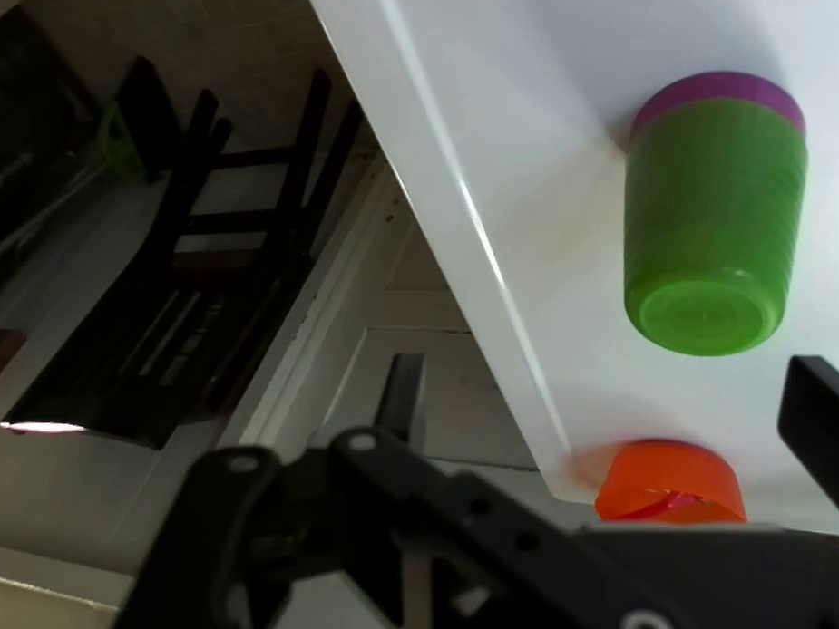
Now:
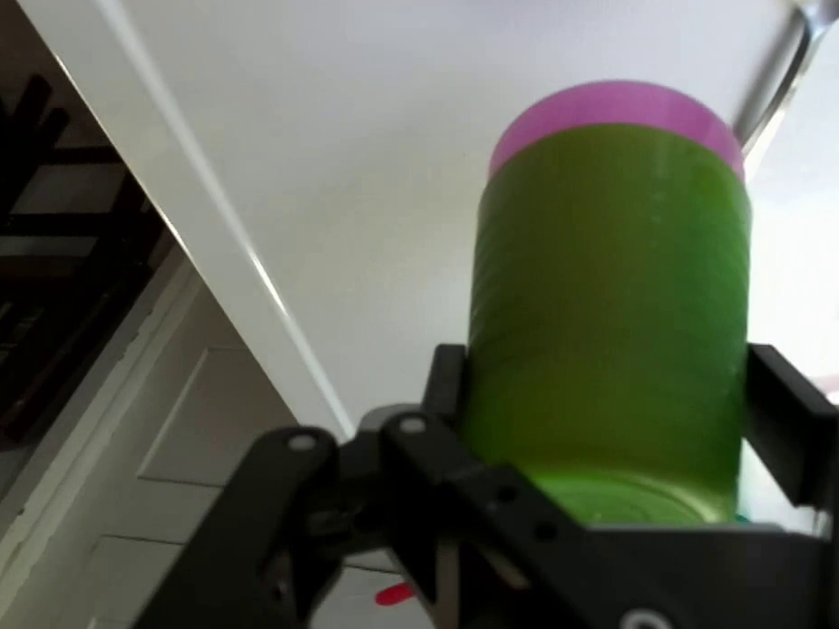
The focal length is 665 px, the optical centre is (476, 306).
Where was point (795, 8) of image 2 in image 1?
out of view
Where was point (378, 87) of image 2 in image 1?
[615, 28]
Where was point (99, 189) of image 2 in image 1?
[261, 189]
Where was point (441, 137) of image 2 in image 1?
[669, 71]
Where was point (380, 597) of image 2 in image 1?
hidden
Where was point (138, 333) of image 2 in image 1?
[306, 316]
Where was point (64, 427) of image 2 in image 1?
[251, 400]
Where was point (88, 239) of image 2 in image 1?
[258, 234]
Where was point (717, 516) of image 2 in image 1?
moved
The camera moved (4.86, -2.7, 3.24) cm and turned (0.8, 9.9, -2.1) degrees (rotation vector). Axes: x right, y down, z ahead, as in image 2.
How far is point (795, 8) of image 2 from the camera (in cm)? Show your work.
Match in image 1: out of view, so can't triangulate
Estimated depth ≈ 19.9 cm
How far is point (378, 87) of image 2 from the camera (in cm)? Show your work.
Match in image 1: (615, 28)
Lens distortion: small
With the camera's turn undone = (615, 28) rotated by (-0.8, -9.9, 2.1) degrees = (507, 48)
Disparity in x = 507 − 378 = 129 px
Pixels from centre = 507 − 476 = 31 px
Depth = (focal length × move right − pixels from centre × move ahead) ÷ disparity = (665 × 4.86 − 31 × 3.24) ÷ 129 = (3231.9 − 100.44) ÷ 129 = 3131.46 ÷ 129 = 24.3 cm
